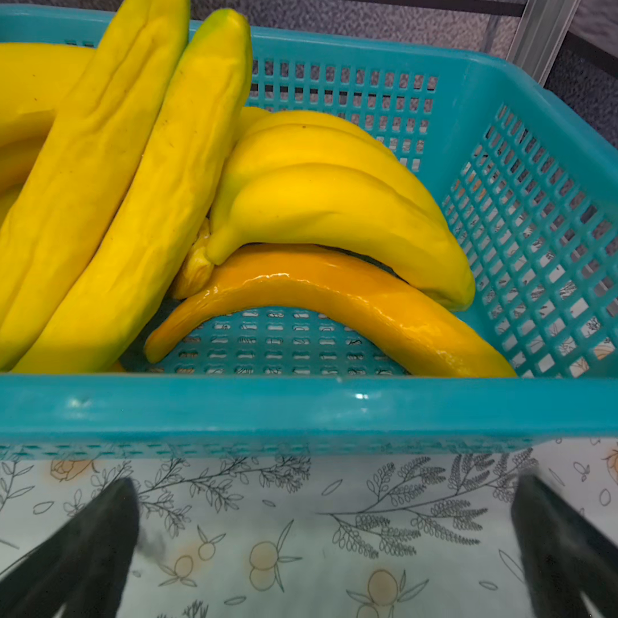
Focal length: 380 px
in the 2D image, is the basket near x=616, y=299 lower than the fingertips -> No.
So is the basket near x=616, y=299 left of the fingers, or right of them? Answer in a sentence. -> With respect to the fingers, the basket near x=616, y=299 is located on the right.
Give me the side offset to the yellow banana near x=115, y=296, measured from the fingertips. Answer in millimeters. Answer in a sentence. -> The left/right displacement of the yellow banana near x=115, y=296 relative to the tool tip is 87 mm left.
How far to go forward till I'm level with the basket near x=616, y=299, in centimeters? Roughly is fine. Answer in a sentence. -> Only counting the approach direction, the basket near x=616, y=299 is forward of the fingertip plane by 8 cm.
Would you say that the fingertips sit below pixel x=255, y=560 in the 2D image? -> No.
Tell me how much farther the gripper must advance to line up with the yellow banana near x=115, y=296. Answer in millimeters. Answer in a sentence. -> Along where the gripper points, the separation between its tips and the yellow banana near x=115, y=296 is 78 mm.
